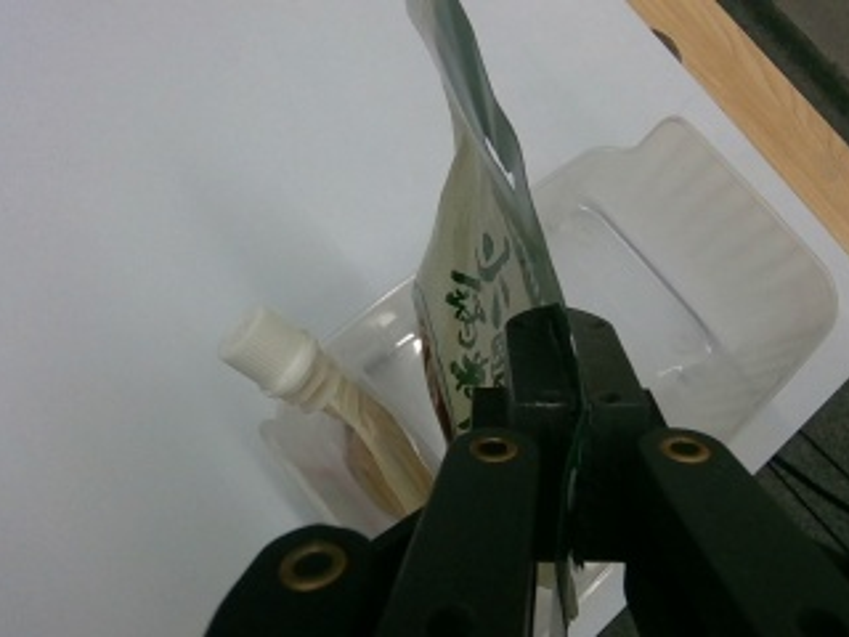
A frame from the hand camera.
Operator: How about the white screw cap at (271, 351), does it exceed 3 cm across?
A) Yes B) No
Robot: B
